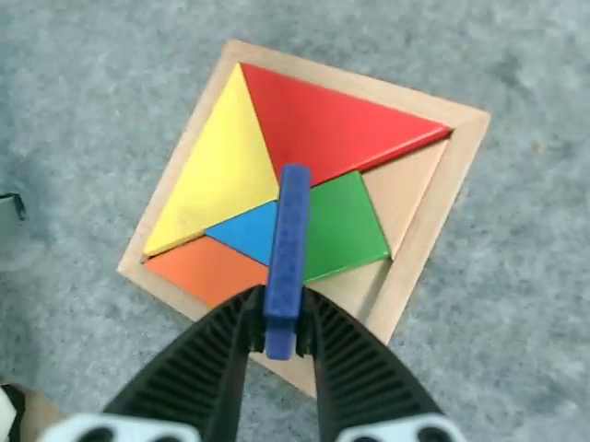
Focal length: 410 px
Operator: What's the as-the-crow-flies distance from the wooden tray at 452,176 to the red triangle at 332,121 (cm)? Digits only.
Robot: 5.1
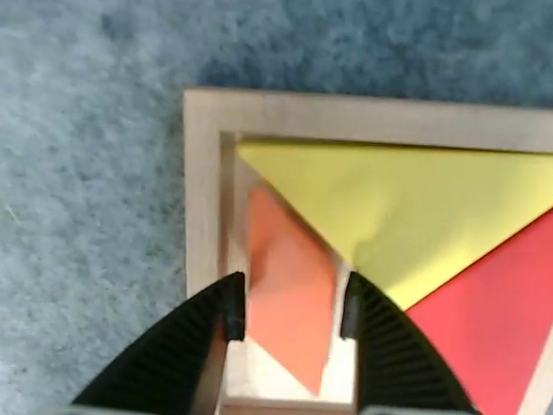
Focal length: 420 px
Operator: What's the as-the-crow-flies distance from the yellow triangle at 390,198 to pixel 169,98 (cm)? Digits only.
Robot: 6.4
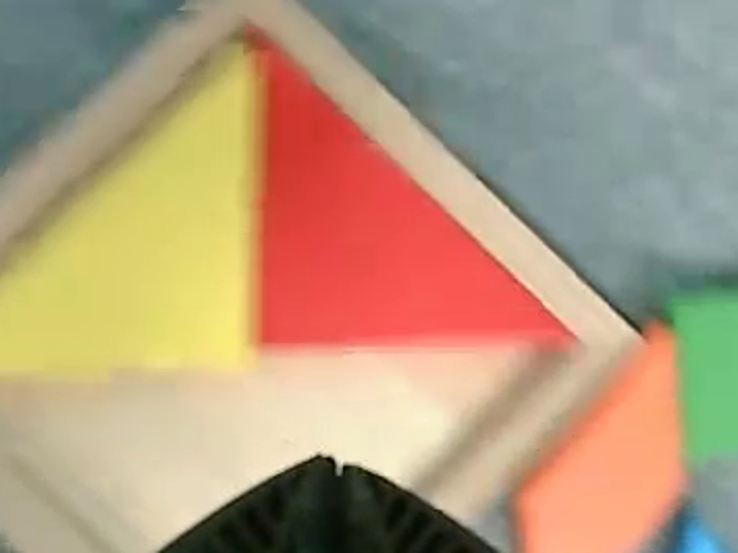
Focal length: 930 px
Operator: What's the as-the-crow-flies distance from the yellow triangle at 117,279 to pixel 404,121 (cm)? Digits only.
Robot: 6.8
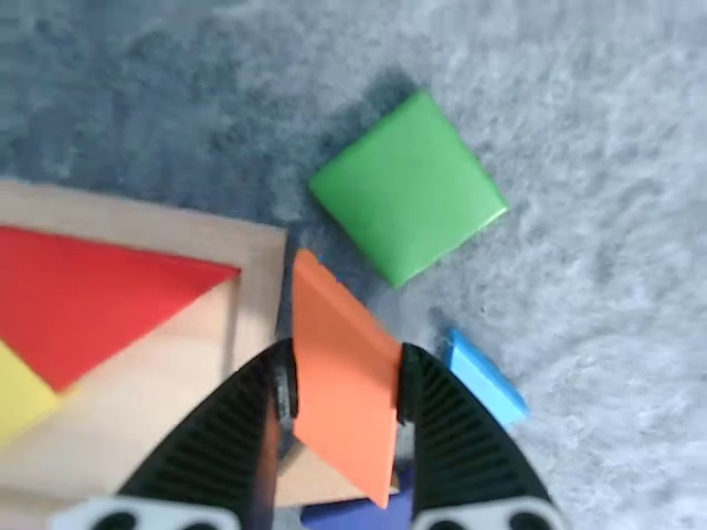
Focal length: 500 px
Operator: What's the as-the-crow-flies distance from the green square at 409,204 to pixel 391,241 (cm)? Digits only.
Robot: 1.0
